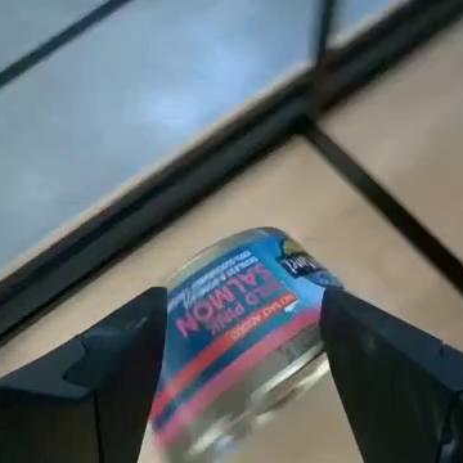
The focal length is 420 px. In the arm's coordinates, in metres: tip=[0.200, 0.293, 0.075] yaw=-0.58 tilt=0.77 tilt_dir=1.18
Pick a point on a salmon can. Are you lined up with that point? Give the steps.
Salmon can: pixel (245, 347)
Going straight down, the gripper lands at: (245, 309)
Offset right in the picture ≈ 0.000 m
Offset up in the picture ≈ -0.011 m
Picture right, in the arm's axes = (cos(yaw), sin(yaw)) = (cos(-0.58), sin(-0.58)) = (0.836, -0.548)
Picture up, in the arm's axes = (-sin(yaw), cos(yaw)) = (0.548, 0.836)
Move = offset right · picture right + offset up · picture up = 0.000 · (0.836, -0.548) + (-0.011) · (0.548, 0.836) = (-0.006, -0.009) m
Goal = tip + move = (0.200, 0.293) + (-0.006, -0.009) = (0.194, 0.284) m
Distance to move = √((-0.006)² + (-0.009)²) = 0.011 m
Lined up (within 0.02 m)? 0.011 < 0.02, so yes
